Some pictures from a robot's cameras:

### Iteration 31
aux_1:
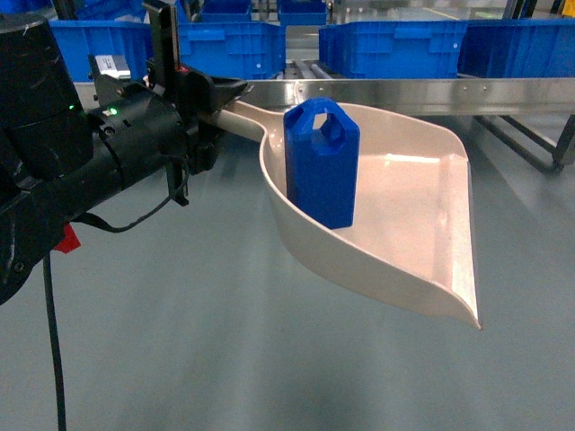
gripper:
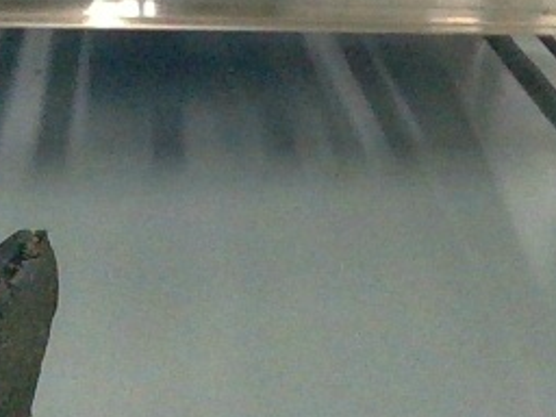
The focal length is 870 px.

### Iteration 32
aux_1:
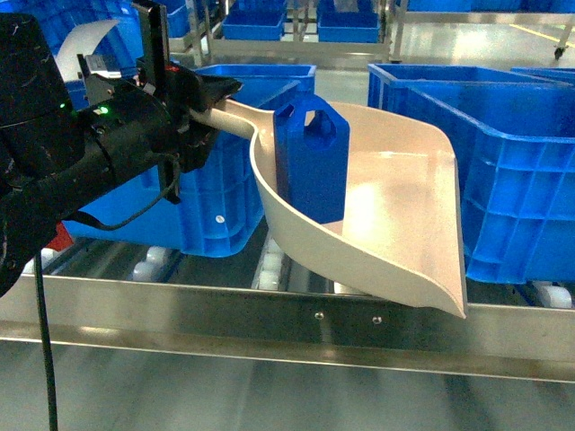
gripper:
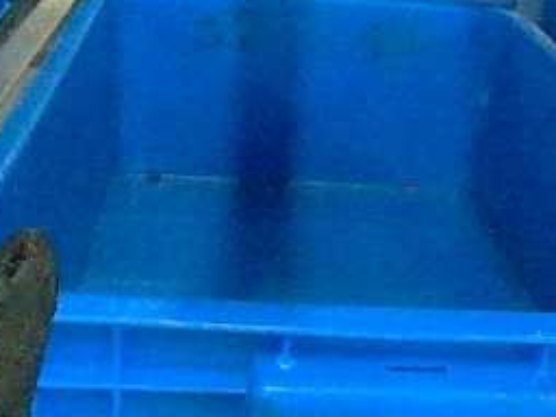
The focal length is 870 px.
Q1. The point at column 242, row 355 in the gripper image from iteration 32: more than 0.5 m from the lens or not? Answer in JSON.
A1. {"estimate": false}

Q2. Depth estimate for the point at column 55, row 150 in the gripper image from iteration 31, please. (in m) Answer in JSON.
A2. {"estimate_m": 1.2}

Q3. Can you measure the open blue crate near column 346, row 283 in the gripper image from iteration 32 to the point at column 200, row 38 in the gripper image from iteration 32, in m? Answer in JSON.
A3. {"estimate_m": 0.2}

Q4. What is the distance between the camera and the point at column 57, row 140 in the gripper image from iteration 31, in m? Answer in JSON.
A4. {"estimate_m": 1.3}

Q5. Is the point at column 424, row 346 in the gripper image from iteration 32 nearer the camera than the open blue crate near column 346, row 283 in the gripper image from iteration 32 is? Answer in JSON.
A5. {"estimate": true}

